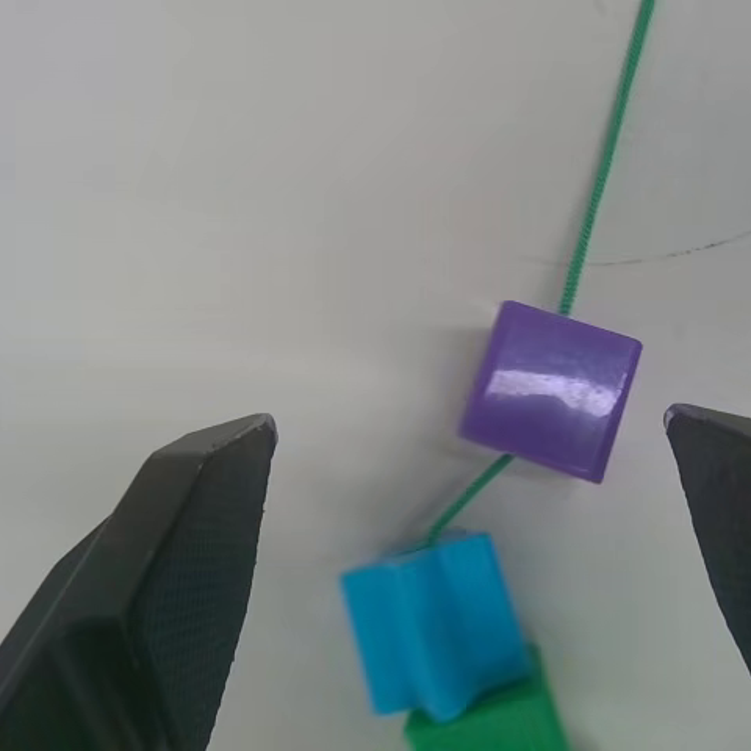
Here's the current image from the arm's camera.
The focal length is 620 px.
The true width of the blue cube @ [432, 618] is 1.3 in.
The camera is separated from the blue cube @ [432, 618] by 5.0 in.
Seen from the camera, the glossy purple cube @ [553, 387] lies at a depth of 4.7 in.
